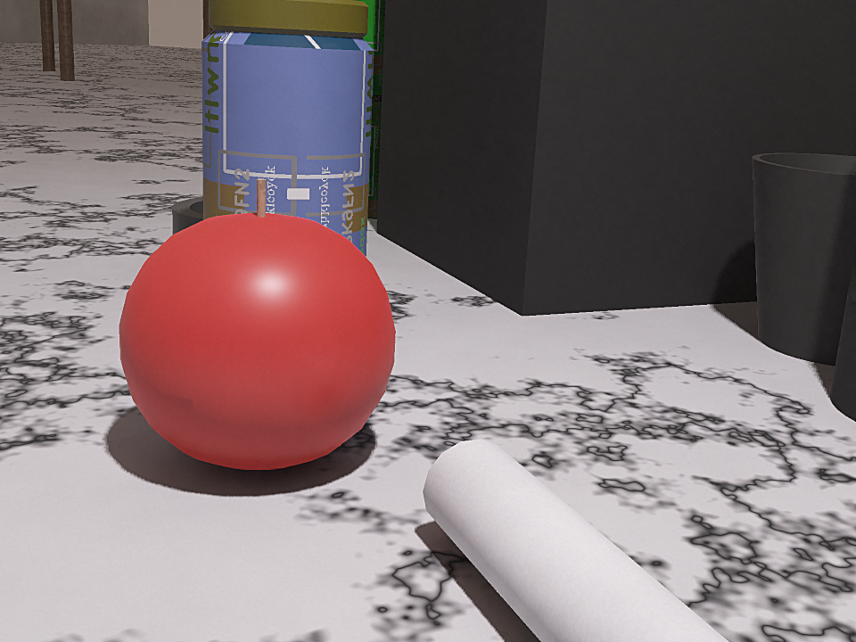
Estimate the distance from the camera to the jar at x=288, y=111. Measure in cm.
~40.8 centimetres.

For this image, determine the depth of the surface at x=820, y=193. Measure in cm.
~39.1 centimetres.

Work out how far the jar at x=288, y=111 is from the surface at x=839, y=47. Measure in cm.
~27.6 centimetres.

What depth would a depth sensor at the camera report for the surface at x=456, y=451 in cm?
~24.6 centimetres.

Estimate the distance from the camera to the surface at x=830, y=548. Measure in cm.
~25.9 centimetres.

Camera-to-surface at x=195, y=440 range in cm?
~26.2 centimetres.

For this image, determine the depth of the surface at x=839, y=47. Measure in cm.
~49.1 centimetres.

